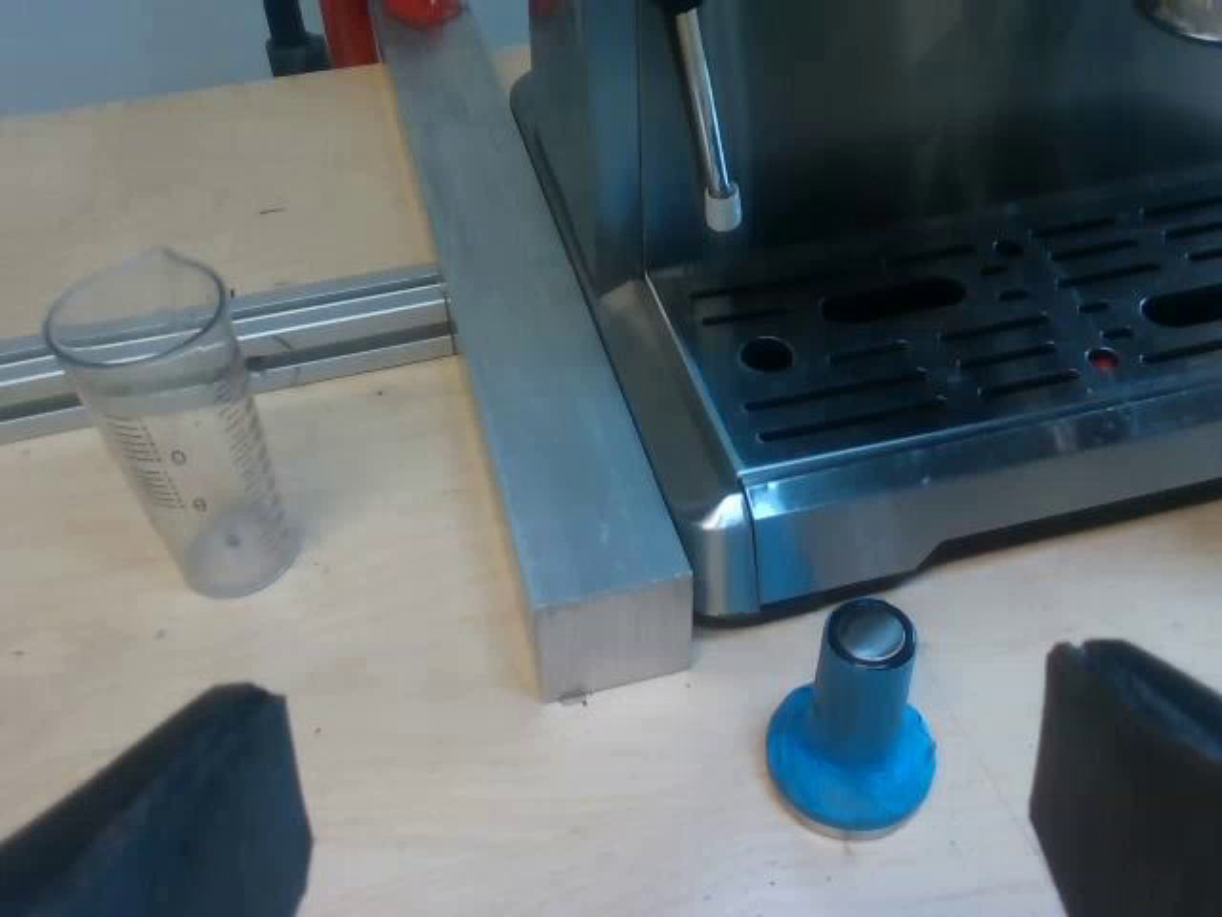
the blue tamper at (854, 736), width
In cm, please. 4.4 cm
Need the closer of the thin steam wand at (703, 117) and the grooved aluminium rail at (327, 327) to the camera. The thin steam wand
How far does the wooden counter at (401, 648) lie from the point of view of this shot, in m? 0.392 m
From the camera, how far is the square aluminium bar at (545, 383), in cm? 40.5 cm
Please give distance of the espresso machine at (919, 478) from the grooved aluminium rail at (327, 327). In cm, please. 25.0 cm
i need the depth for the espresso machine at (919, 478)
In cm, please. 37.3 cm
